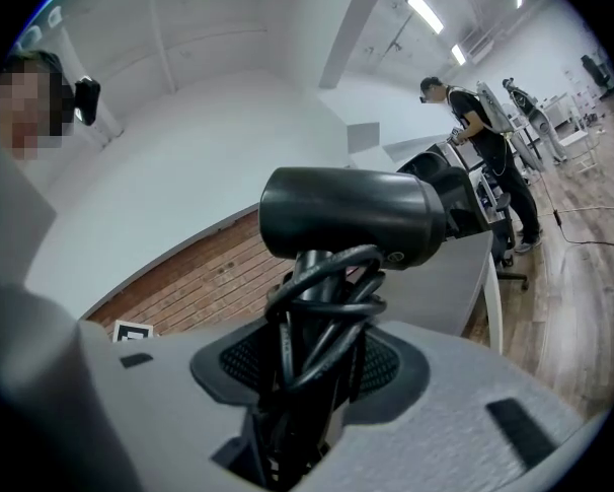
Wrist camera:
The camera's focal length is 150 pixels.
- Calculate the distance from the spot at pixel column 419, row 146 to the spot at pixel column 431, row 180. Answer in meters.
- 1.549m
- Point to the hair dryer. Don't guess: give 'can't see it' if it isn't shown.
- column 352, row 221
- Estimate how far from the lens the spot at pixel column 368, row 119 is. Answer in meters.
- 0.938m
